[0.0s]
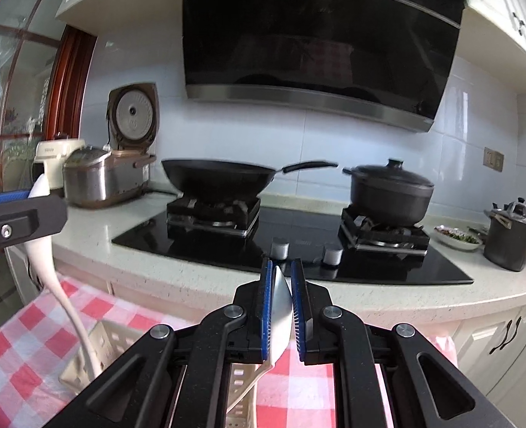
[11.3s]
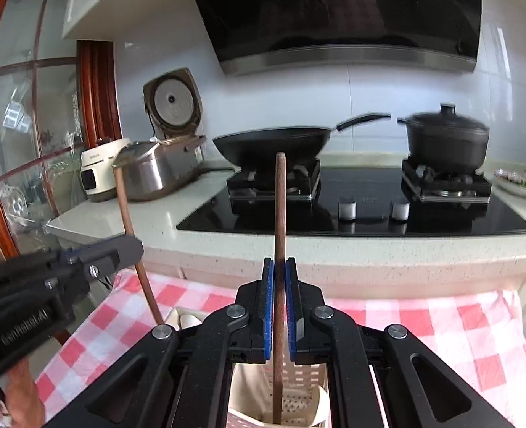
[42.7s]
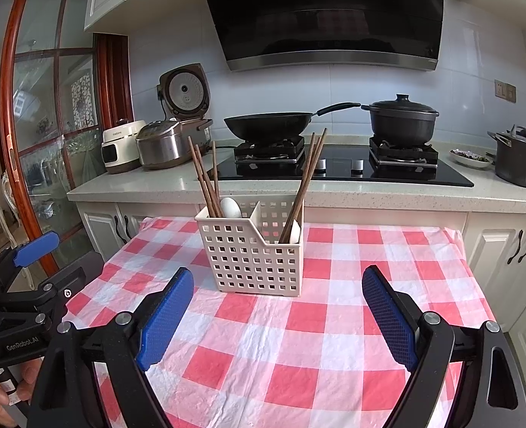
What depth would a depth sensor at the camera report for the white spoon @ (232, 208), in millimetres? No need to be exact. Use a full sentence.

The white spoon @ (232, 208) is at a depth of 382 mm.

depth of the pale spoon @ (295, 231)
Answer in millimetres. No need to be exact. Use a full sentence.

The picture puts the pale spoon @ (295, 231) at a depth of 312 mm.

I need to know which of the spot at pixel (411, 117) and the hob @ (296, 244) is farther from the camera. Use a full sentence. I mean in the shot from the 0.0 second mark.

Given the spot at pixel (411, 117) and the hob @ (296, 244), the farther one from the lens is the spot at pixel (411, 117).

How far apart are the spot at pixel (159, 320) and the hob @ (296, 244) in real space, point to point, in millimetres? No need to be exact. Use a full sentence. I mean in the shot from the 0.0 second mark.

From the spot at pixel (159, 320) to the hob @ (296, 244) it is 333 mm.

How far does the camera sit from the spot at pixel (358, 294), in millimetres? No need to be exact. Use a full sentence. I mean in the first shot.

Looking through the camera, the spot at pixel (358, 294) is about 350 mm away.

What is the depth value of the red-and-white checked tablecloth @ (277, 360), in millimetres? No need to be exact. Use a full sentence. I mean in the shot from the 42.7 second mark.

The z-distance from the camera to the red-and-white checked tablecloth @ (277, 360) is 264 mm.

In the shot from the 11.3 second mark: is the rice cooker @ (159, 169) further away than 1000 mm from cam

No.

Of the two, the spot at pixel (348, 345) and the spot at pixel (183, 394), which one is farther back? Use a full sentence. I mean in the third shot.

Between the spot at pixel (183, 394) and the spot at pixel (348, 345), the one that lies farther from the camera is the spot at pixel (348, 345).

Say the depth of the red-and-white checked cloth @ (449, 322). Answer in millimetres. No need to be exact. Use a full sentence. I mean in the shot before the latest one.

The picture puts the red-and-white checked cloth @ (449, 322) at a depth of 258 mm.

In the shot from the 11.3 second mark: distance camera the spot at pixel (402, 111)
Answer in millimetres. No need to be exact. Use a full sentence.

The distance from the camera to the spot at pixel (402, 111) is 681 mm.

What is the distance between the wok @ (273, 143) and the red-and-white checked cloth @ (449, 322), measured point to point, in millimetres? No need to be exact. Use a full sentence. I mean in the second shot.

The distance separating the wok @ (273, 143) and the red-and-white checked cloth @ (449, 322) is roughly 477 mm.

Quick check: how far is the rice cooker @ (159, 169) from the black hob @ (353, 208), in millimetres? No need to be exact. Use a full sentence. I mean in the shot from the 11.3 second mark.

distance from the rice cooker @ (159, 169) to the black hob @ (353, 208) is roughly 582 mm

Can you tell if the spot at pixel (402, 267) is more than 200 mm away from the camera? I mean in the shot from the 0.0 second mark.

Yes.

